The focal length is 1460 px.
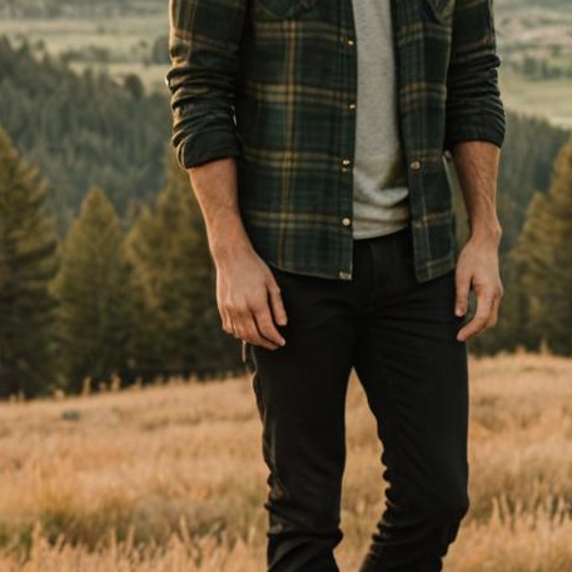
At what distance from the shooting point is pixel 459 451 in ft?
11.0

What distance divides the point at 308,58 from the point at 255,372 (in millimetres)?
727

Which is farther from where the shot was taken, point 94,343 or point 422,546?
point 94,343

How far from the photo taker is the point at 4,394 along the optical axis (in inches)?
1854

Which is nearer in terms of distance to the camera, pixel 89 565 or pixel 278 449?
pixel 278 449

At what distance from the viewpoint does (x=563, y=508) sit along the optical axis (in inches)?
248

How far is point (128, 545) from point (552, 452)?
289 cm

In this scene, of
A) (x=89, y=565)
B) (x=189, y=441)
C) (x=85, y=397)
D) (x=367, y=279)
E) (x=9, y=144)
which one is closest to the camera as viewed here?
(x=367, y=279)

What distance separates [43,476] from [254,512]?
8.30 feet

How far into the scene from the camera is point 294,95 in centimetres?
328

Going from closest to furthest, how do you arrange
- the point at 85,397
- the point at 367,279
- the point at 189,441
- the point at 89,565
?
the point at 367,279, the point at 89,565, the point at 189,441, the point at 85,397

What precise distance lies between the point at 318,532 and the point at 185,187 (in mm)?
50127

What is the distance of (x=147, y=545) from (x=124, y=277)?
1968 inches

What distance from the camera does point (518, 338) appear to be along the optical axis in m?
61.1

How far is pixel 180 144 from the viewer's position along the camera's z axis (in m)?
3.26

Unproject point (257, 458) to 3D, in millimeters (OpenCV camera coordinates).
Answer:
(-182, 1111, 9527)

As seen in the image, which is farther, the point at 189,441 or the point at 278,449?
the point at 189,441

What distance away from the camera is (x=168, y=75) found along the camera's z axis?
3478mm

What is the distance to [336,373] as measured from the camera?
3322 mm

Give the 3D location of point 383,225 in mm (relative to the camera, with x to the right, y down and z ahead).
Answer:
(222, -136, 3314)

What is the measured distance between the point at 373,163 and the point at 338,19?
0.34 m

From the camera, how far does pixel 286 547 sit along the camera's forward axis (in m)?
3.35

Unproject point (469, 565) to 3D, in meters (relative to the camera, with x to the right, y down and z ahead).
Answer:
(0.69, 1.05, 5.51)
